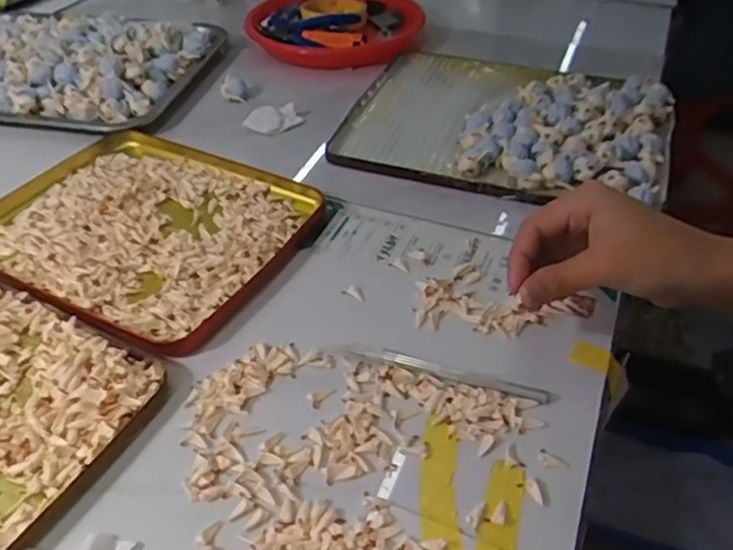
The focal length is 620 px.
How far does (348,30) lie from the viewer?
0.76 metres

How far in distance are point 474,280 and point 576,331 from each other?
0.08 meters

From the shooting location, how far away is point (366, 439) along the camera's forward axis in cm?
36.6

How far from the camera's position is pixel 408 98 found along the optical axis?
0.67 metres

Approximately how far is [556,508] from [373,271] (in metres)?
0.21

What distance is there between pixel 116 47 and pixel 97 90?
8.7 centimetres

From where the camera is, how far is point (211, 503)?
340 millimetres

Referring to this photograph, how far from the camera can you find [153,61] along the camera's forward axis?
689 mm

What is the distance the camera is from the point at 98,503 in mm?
342

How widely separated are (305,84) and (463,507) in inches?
20.07

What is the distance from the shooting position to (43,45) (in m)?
0.69

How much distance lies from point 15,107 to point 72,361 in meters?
0.37

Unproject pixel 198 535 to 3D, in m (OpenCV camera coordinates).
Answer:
(-0.087, 0.135, 0.324)

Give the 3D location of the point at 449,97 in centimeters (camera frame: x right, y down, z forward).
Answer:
(8.8, -18.9, 66.3)

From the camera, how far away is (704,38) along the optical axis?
1.06 meters

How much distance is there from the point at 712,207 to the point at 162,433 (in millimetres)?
1541

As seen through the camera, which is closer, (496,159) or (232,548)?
(232,548)

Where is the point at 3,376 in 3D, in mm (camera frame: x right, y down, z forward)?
(-234, 65, 402)

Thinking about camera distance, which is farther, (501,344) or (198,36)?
(198,36)

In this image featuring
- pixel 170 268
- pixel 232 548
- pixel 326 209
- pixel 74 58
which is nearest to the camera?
pixel 232 548

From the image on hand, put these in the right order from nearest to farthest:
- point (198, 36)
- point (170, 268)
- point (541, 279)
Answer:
point (541, 279)
point (170, 268)
point (198, 36)

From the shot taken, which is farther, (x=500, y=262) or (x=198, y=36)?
(x=198, y=36)

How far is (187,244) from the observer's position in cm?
48.8
